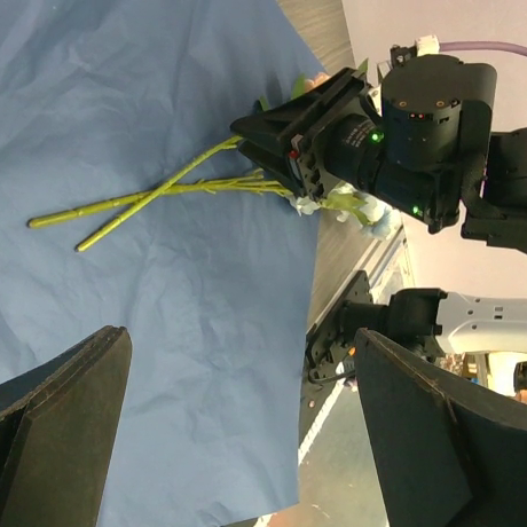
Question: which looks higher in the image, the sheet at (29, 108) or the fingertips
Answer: the sheet at (29, 108)

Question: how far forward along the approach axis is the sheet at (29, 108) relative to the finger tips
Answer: 19 cm

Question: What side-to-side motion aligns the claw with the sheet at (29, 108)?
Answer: 14 cm to the left

